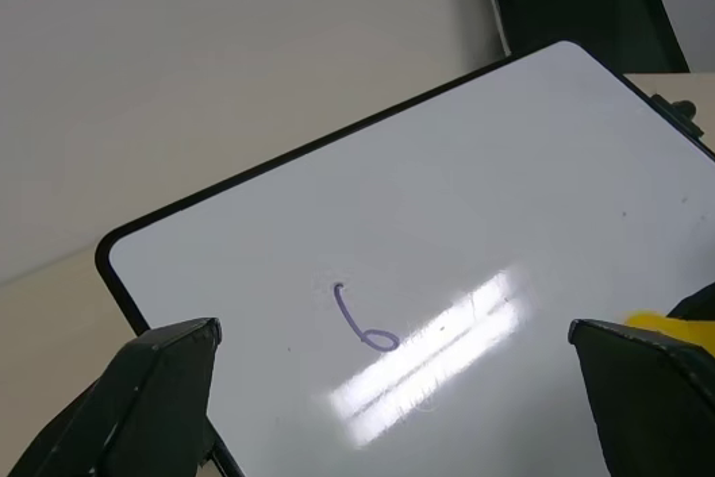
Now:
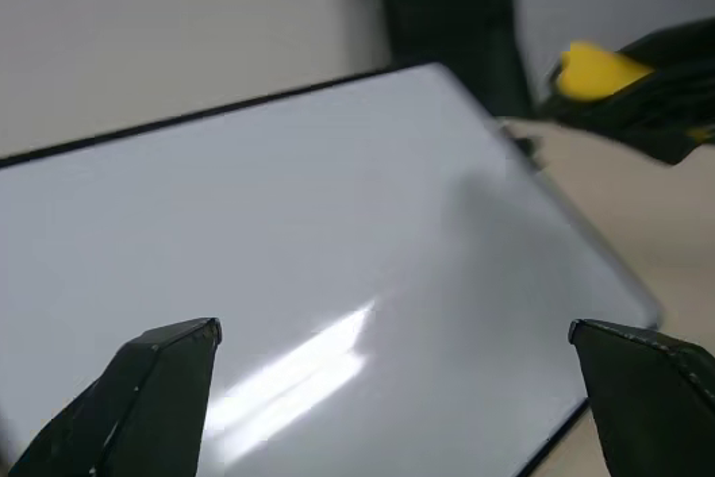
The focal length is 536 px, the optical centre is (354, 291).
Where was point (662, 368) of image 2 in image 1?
on the gripper
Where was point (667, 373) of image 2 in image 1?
on the gripper
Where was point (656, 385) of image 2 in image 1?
on the gripper
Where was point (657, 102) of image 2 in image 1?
out of view
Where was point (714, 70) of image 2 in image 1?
out of view
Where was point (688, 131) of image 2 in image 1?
out of view
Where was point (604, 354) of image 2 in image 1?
on the gripper
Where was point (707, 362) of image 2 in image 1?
on the gripper
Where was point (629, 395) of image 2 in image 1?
on the gripper
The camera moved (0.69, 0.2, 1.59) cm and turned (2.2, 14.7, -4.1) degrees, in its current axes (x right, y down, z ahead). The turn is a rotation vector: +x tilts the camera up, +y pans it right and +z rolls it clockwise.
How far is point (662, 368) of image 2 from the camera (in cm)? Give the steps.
In image 1: it moves with the camera, so can't triangulate
Estimated depth ≈ 7.6 cm
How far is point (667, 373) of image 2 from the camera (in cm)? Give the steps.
In image 1: it moves with the camera, so can't triangulate
Estimated depth ≈ 7.5 cm
